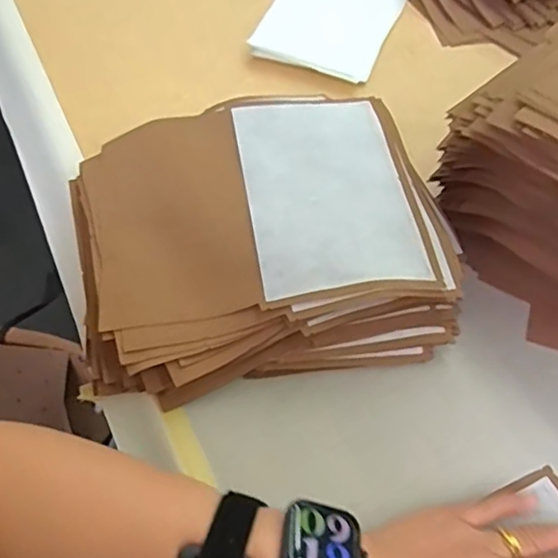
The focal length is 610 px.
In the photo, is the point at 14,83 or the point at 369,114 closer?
the point at 369,114

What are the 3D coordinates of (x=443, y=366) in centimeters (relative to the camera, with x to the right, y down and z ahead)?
(11.1, 6.0, 41.7)

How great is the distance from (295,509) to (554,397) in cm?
21.2

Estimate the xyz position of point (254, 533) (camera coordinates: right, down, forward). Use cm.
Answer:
(-1.2, 12.1, 28.8)

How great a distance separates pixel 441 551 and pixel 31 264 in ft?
3.836

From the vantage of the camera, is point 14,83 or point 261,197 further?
point 14,83

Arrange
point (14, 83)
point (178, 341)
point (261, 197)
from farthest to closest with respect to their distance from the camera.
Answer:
1. point (14, 83)
2. point (261, 197)
3. point (178, 341)

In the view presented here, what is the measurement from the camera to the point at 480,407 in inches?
15.94

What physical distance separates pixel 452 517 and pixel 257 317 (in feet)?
0.529

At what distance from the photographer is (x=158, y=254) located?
16.23 inches

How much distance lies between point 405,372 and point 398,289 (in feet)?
0.204

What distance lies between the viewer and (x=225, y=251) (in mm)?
401

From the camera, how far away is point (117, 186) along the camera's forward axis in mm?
459

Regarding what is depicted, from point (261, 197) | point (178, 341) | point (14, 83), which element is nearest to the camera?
point (178, 341)

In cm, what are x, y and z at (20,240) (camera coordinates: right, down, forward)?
(-56.5, -8.4, 132.1)

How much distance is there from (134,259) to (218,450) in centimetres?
14.0

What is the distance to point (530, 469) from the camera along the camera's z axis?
1.253 feet

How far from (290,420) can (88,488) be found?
0.144 meters

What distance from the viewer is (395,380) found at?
0.410 m

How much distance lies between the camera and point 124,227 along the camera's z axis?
0.432 metres

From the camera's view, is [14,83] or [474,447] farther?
[14,83]

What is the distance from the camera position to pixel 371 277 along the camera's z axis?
0.384 metres

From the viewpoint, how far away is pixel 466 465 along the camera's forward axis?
384 millimetres
